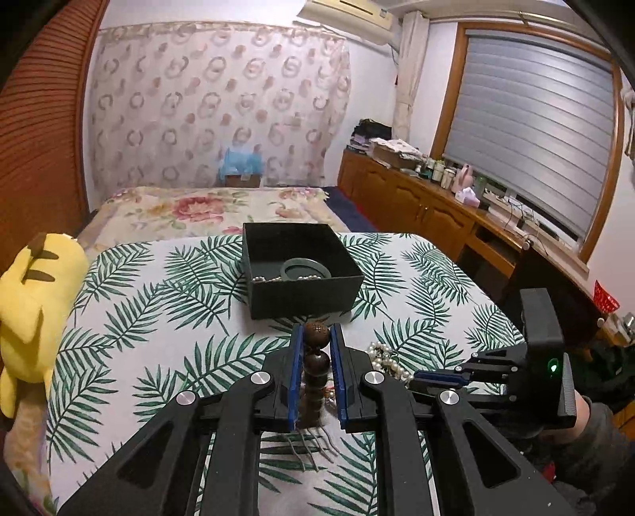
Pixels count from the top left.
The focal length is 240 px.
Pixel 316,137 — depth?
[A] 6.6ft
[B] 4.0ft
A

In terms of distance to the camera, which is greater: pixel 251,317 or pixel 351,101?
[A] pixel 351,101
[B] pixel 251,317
A

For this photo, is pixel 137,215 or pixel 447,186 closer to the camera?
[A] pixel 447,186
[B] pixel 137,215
B

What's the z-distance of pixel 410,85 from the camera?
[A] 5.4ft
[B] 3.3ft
A

